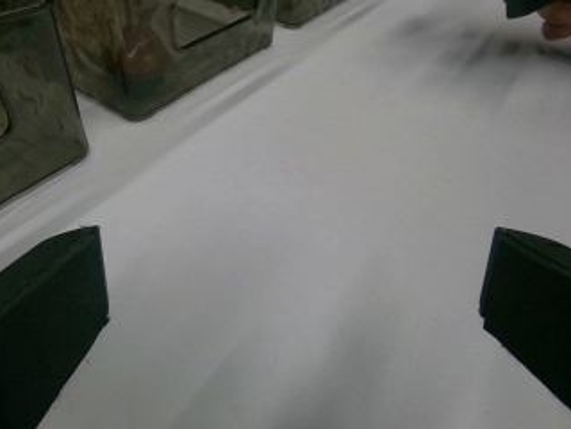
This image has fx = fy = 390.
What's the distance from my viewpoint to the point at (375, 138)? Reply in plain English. Looking through the camera, the point at (375, 138) is about 244 millimeters away.
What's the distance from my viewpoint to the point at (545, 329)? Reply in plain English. Looking through the camera, the point at (545, 329) is about 77 millimeters away.
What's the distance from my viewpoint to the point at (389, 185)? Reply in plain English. Looking through the camera, the point at (389, 185) is about 215 millimeters away.
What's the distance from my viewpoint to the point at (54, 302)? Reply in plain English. Looking through the camera, the point at (54, 302) is about 65 millimeters away.
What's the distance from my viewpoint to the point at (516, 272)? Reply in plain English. Looking through the camera, the point at (516, 272) is about 82 millimeters away.
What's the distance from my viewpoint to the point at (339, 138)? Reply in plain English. Looking through the camera, the point at (339, 138) is about 239 millimeters away.
